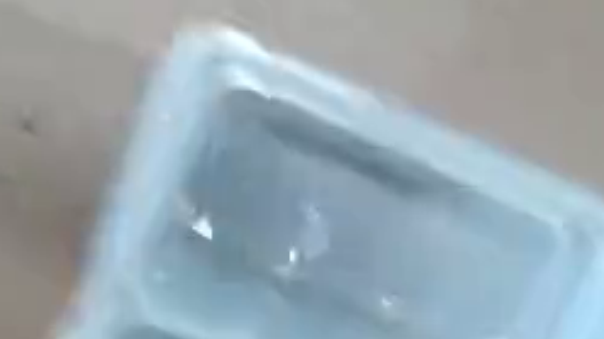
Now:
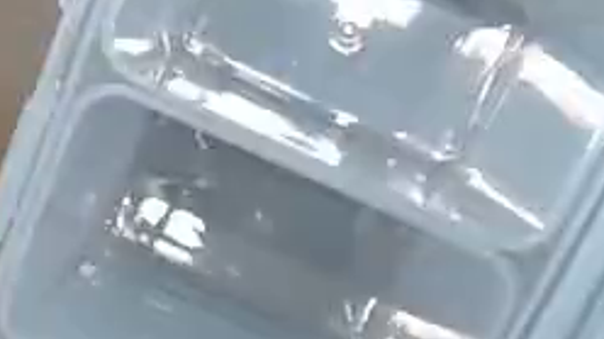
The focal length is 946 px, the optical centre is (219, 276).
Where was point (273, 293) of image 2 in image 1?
out of view
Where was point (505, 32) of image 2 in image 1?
[452, 217]
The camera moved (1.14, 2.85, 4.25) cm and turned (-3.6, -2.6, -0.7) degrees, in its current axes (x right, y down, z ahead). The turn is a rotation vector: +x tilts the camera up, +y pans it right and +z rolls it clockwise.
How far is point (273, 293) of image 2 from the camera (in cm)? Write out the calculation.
In image 1: out of view, so can't triangulate
Depth ≈ 26.9 cm
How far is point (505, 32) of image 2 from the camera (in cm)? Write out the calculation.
In image 1: (452, 217)
Lens distortion: small
Corrected for the turn = (452, 217) rotated by (3.6, 2.6, 0.7) degrees = (501, 159)
Shift in y = 159 - 32 = 127 px
Pixels from centre = 159 - 276 = -117 px
Depth = (focal length · move down - pixels from centre · move ahead) / shift = (946 · 2.85 - (-117) · 4.25) / 127 = (2696.1 - (-497.25)) / 127 = 3193.35 / 127 = 25.1 cm
